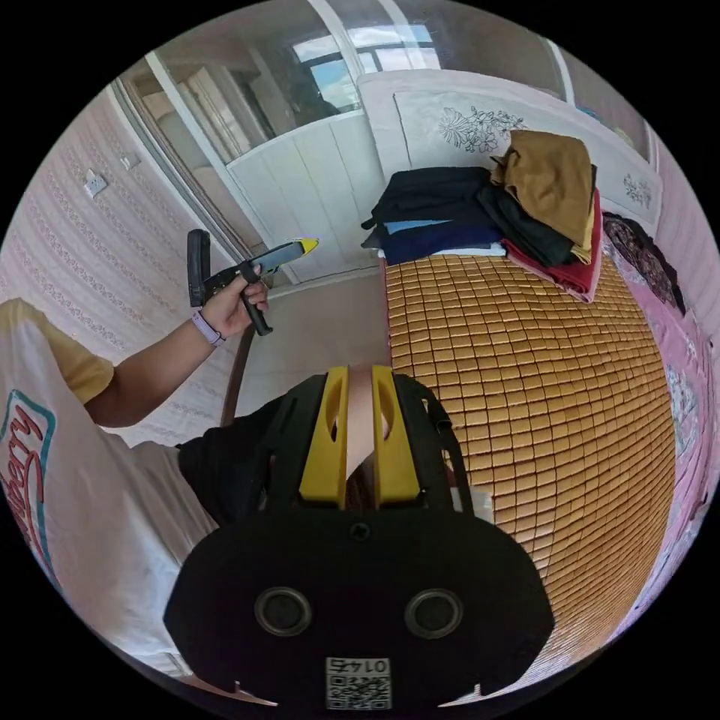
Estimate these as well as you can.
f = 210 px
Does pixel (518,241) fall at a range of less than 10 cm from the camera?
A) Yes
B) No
B

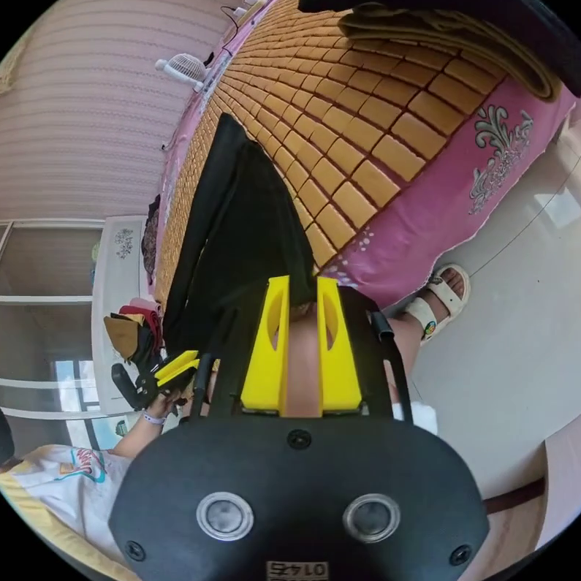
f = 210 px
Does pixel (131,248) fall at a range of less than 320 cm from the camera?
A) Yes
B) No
A

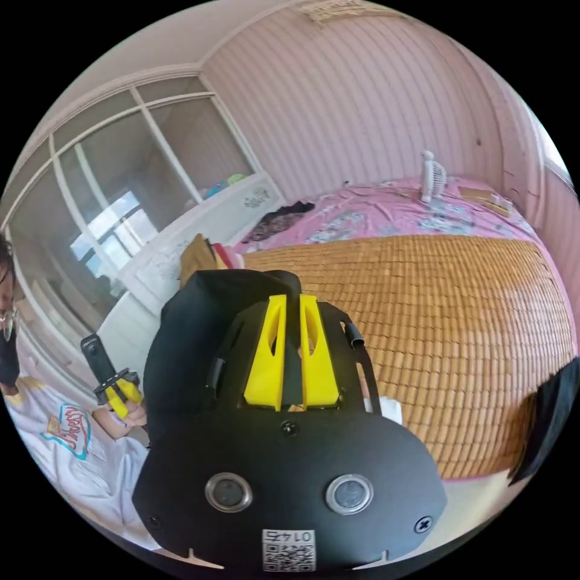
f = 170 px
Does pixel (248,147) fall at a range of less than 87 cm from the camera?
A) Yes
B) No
B

